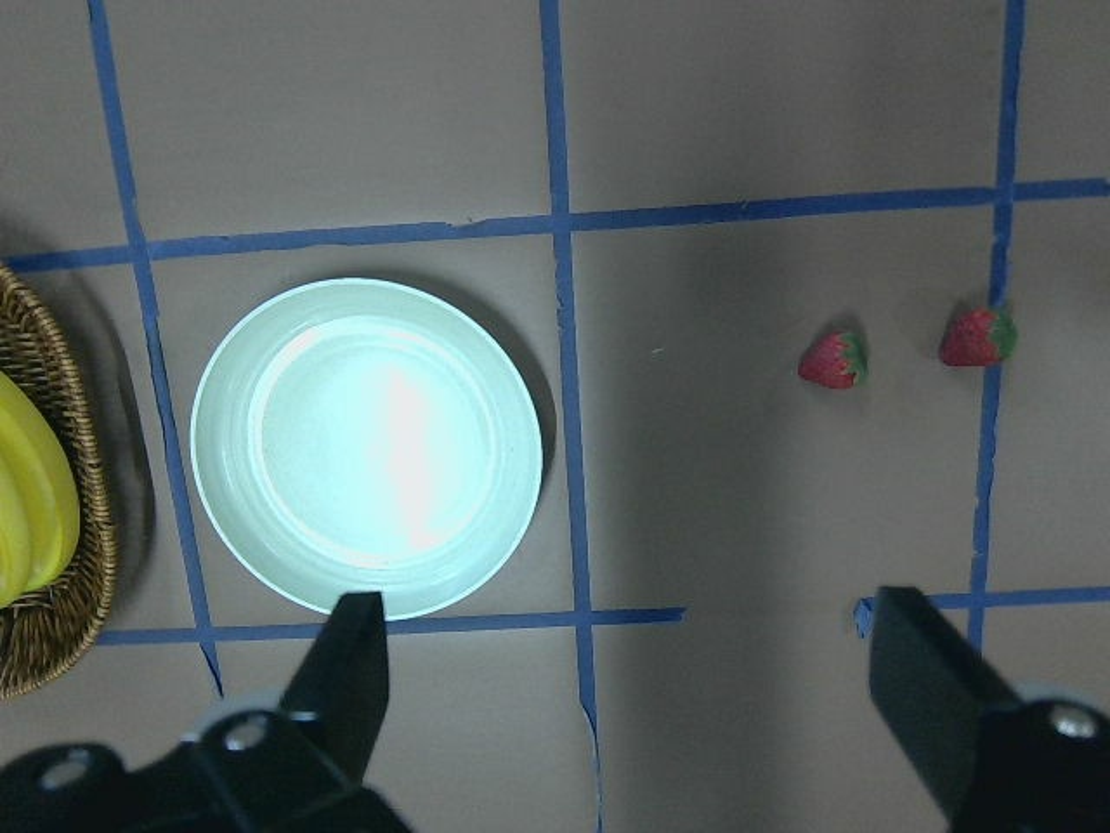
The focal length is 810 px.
What gripper opening do I need for the strawberry near 835,363?

I'd say 0.033 meters.

Work out how far the wicker basket near 52,623 is from the plate near 365,432.

I'd say 0.226 meters.

